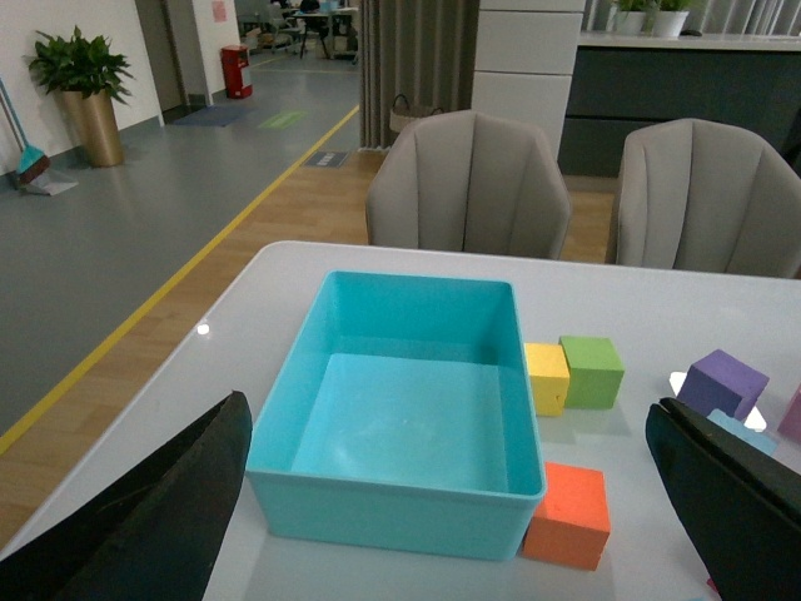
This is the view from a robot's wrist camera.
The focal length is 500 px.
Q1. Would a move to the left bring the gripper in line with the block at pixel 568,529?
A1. No

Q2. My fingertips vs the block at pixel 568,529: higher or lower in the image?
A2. The fingertips are higher in the image.

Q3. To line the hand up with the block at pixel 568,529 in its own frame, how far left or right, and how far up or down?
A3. Shift 12.7 centimeters right and 28.5 centimeters down.

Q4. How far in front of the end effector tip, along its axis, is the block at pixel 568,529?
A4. Around 17.9 centimeters forward.

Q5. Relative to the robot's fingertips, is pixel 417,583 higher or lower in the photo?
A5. Pixel 417,583 is lower in the photo.

